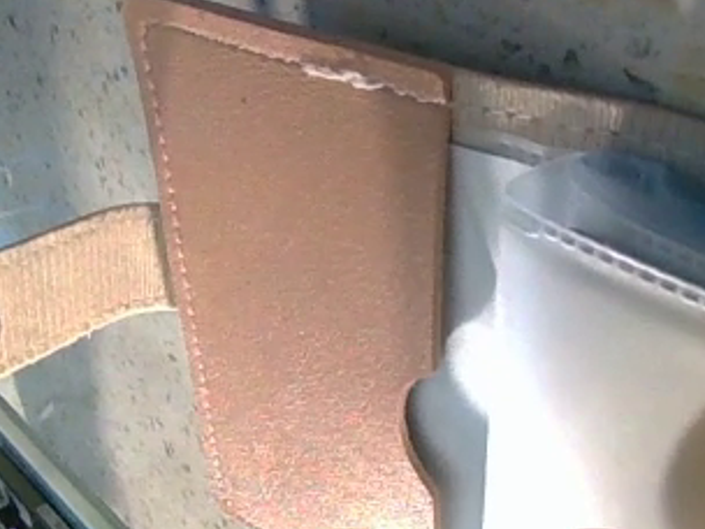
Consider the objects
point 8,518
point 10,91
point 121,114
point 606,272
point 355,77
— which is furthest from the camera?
point 8,518

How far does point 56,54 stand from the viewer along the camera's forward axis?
0.719ft

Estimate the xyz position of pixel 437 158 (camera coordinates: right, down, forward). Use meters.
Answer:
(0.010, -0.012, 0.105)

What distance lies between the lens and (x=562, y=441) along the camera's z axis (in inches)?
3.61

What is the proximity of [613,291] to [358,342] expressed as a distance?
0.185 ft

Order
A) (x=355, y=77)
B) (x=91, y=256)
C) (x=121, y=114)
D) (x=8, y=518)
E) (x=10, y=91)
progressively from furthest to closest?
1. (x=8, y=518)
2. (x=10, y=91)
3. (x=121, y=114)
4. (x=91, y=256)
5. (x=355, y=77)

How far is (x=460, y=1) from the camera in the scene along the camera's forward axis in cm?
10.6

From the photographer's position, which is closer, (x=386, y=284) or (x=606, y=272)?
(x=606, y=272)

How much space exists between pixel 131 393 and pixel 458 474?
172mm

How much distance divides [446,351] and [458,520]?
3.0cm

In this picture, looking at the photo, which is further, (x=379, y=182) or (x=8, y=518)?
(x=8, y=518)

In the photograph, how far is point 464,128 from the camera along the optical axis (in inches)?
4.06

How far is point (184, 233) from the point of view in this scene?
0.503 feet

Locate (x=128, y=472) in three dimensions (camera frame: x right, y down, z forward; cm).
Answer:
(-7.5, 7.0, 32.0)

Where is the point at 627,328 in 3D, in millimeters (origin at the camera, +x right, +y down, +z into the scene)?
(25, 6, 80)

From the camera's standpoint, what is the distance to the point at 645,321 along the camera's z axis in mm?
78

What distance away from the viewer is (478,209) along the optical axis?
10.6cm

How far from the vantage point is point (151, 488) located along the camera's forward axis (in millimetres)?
308

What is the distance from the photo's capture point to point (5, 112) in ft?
0.888

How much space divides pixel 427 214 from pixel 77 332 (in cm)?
8.3

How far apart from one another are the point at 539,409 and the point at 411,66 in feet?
0.134

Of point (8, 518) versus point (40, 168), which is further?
point (8, 518)

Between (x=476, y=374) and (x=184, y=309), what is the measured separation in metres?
0.064
